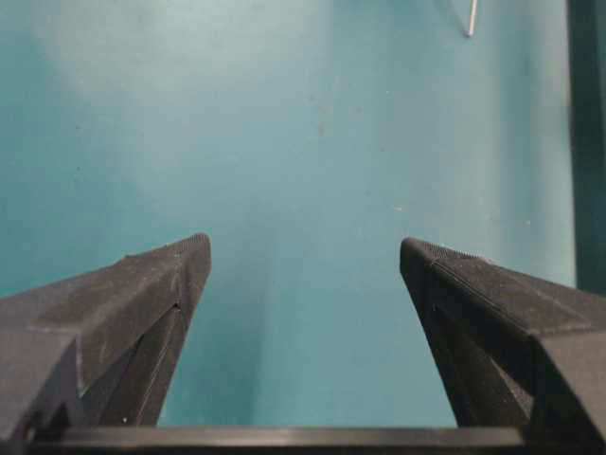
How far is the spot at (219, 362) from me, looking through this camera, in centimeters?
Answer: approximately 20.9 centimeters
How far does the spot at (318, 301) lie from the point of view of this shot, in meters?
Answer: approximately 0.218 meters
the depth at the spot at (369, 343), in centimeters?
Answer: approximately 21.4 centimeters
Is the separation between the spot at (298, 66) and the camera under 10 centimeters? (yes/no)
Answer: no
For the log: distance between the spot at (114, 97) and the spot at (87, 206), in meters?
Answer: approximately 0.048 meters
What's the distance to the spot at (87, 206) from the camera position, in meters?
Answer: approximately 0.226 meters
